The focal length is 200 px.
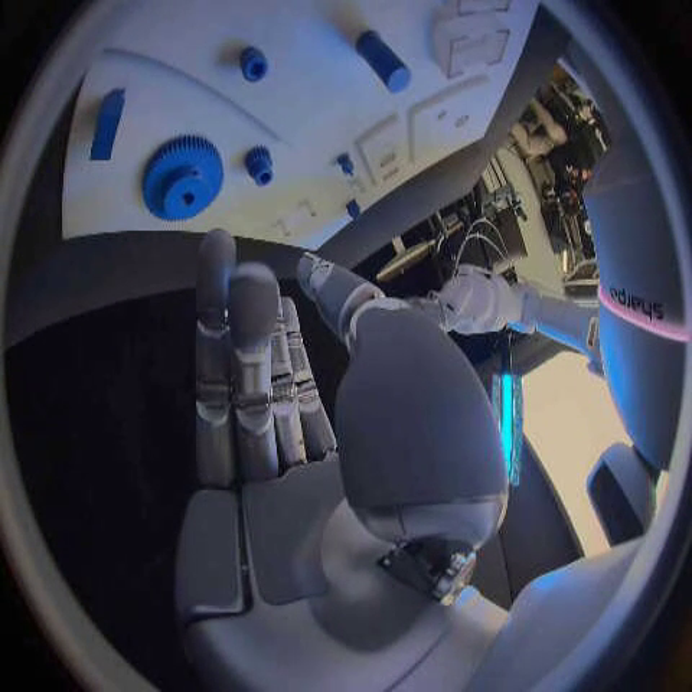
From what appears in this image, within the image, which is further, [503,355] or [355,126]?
[503,355]

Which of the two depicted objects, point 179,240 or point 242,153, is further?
point 179,240

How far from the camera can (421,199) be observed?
42.6cm

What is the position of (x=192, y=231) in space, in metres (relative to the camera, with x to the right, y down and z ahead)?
(-0.150, -0.091, 0.149)

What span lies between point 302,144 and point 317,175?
0.170ft

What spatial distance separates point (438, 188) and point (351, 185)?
1.017ft

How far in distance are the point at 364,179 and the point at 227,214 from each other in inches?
7.41

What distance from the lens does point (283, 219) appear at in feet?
0.768

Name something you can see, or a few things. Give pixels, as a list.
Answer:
- gear [183,176]

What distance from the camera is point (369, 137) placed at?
162 millimetres

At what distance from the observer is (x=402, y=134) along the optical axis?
0.566 feet

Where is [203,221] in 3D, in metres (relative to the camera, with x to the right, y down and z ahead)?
(-0.135, -0.097, 0.149)

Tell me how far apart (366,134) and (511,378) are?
832mm

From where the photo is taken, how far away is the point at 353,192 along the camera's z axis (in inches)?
10.28

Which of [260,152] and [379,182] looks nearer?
[260,152]

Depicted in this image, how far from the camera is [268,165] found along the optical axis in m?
0.122

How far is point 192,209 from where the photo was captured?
107mm

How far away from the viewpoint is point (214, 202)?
13.8cm
